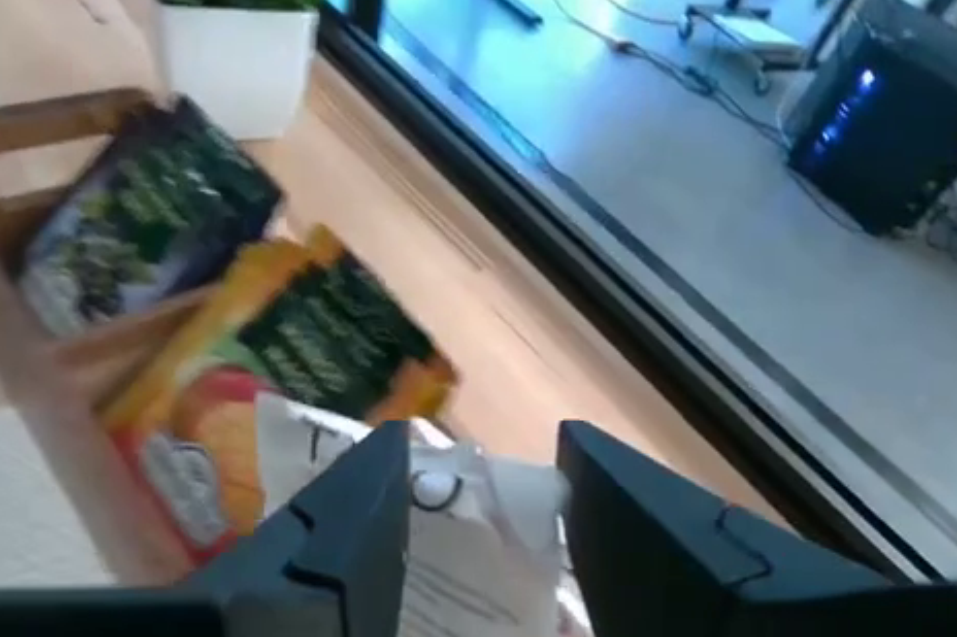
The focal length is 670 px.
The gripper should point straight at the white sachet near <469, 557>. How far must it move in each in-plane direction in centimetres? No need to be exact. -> About 0 centimeters to the left and 1 centimeter down.
